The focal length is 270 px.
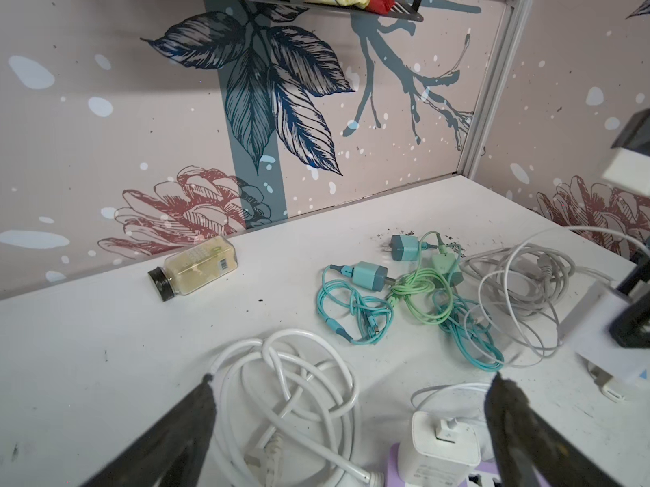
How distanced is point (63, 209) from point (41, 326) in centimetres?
15.1

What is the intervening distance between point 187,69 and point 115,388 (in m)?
0.386

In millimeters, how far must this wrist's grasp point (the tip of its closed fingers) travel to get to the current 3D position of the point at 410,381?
252

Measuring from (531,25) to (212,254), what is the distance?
2.624ft

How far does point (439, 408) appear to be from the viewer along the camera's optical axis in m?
0.286

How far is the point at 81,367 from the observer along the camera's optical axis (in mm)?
323

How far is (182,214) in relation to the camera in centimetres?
49.5

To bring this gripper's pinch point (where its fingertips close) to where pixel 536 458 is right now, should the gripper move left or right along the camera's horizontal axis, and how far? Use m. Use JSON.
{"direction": "right", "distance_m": 0.046}

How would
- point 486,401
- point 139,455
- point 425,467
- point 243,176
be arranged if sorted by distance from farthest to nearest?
point 243,176
point 425,467
point 486,401
point 139,455

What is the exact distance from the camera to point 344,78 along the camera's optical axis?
0.516m

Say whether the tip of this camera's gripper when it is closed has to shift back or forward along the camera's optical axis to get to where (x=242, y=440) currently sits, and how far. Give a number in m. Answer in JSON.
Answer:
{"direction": "forward", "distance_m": 0.173}

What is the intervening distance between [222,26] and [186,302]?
0.366 m

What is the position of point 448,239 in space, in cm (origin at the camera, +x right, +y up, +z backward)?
(24.3, 0.8, -51.6)

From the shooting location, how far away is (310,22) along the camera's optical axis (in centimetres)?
44.3

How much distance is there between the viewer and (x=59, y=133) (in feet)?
1.234

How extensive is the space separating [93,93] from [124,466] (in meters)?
0.453

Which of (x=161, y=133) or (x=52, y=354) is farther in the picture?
(x=161, y=133)

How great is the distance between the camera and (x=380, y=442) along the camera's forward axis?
26.4 centimetres

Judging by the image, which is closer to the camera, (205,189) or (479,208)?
(205,189)

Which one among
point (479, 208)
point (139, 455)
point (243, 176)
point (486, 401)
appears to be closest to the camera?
point (139, 455)

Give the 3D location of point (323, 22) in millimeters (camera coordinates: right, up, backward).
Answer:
(0, 346, -452)

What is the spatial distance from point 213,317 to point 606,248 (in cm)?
79.2

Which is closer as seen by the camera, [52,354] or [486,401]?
[486,401]

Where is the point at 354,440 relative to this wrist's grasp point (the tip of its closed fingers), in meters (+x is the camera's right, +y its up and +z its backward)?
(0.022, -0.129, -0.171)

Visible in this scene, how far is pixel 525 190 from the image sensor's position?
0.674 m

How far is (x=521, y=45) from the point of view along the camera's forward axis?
59.6 cm

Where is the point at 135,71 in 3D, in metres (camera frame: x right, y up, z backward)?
(-0.248, 0.213, -0.379)
